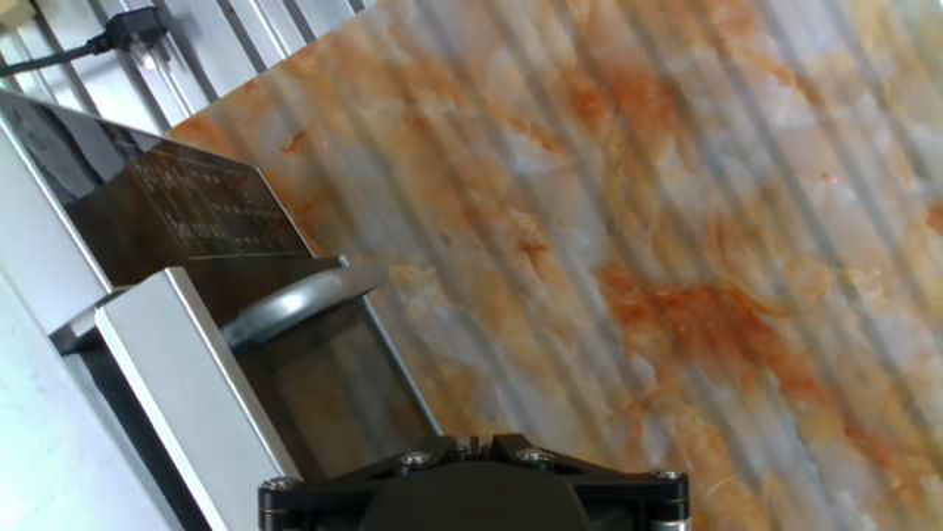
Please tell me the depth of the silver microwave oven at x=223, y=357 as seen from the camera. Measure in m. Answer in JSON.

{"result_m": 0.217}

